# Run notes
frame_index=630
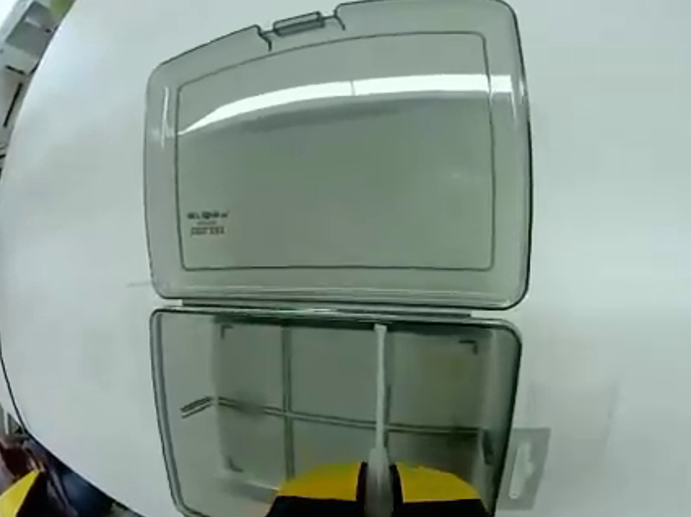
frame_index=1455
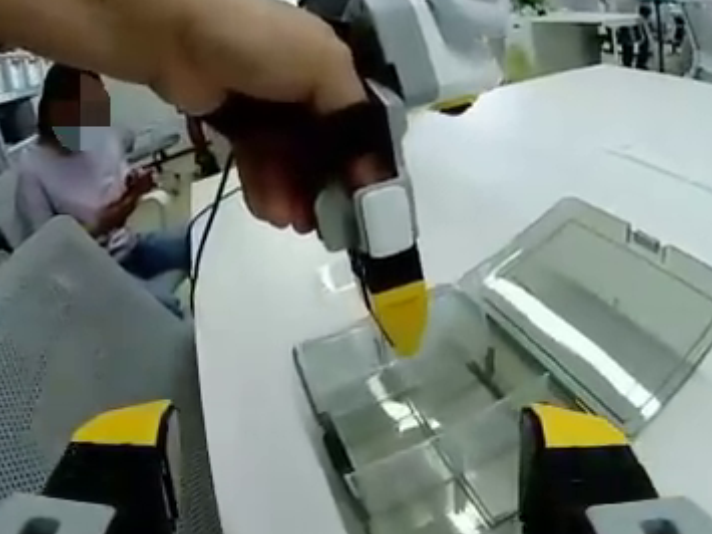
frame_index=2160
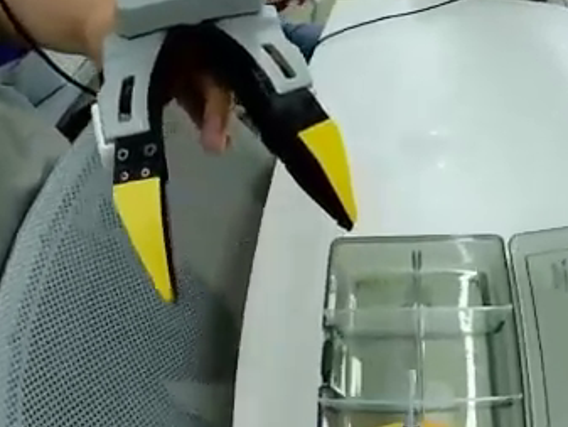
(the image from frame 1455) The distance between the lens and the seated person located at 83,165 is 105.2 cm.
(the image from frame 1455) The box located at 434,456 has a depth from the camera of 19.3 cm.
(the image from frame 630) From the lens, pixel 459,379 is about 14.8 cm away.
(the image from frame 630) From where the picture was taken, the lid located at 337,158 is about 12.9 cm away.
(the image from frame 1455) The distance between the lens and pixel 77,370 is 24.1 cm.
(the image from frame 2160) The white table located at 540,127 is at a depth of 30.5 cm.
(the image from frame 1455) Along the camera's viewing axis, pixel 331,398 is 28.4 cm out.
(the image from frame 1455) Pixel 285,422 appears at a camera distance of 27.5 cm.
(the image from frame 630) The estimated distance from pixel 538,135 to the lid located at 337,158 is 10.9 cm.
